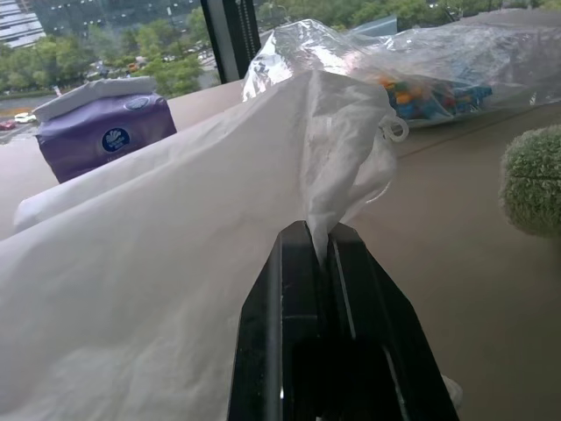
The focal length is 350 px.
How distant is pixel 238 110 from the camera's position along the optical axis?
143 millimetres

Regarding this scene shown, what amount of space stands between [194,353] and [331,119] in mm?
81

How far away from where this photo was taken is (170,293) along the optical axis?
0.108 metres

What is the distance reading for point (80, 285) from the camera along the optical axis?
0.109 meters

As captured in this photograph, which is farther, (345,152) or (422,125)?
(422,125)

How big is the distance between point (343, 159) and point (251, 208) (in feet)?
0.144

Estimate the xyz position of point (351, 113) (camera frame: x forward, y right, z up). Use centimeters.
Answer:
(10.8, 2.2, 3.1)

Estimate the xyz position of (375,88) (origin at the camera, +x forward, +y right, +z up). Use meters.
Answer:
(0.118, 0.033, 0.042)

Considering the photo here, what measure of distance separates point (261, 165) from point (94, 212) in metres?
0.063

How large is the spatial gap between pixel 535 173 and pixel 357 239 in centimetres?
13.9

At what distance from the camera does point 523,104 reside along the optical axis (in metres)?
0.315

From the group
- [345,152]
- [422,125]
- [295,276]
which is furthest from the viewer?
[422,125]

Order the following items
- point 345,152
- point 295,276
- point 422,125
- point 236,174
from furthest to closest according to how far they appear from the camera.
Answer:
point 422,125, point 236,174, point 345,152, point 295,276

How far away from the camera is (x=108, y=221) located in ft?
0.402

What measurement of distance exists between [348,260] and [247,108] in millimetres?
92

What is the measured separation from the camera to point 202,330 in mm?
97

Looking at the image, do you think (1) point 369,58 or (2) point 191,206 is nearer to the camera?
(2) point 191,206

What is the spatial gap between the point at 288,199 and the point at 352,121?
3.5 cm

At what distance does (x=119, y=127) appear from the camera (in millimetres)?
273

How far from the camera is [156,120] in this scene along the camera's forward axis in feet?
0.934

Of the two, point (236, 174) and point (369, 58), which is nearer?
point (236, 174)

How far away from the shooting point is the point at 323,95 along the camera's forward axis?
122 mm

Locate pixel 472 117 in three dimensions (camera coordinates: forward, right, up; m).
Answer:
(0.315, 0.177, 0.086)
